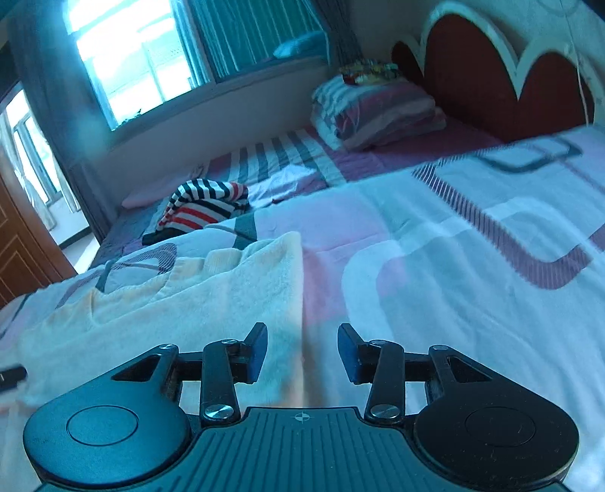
Q1. Checking: how far is the red headboard at pixel 492,79 from the spot at pixel 317,216 in cm?
A1. 107.5 centimetres

Q2. How far apart are the spot at pixel 338,41 and the spot at pixel 98,224 in real space, point to point in cm?
A2. 190.6 centimetres

Q3. Find the depth of the red headboard at pixel 492,79. Give it in cm.
A3. 73.7 centimetres

Q4. how far away is the sweater at pixel 197,302 from the camera in this shot
Give it in cm.
A4. 23.4 centimetres

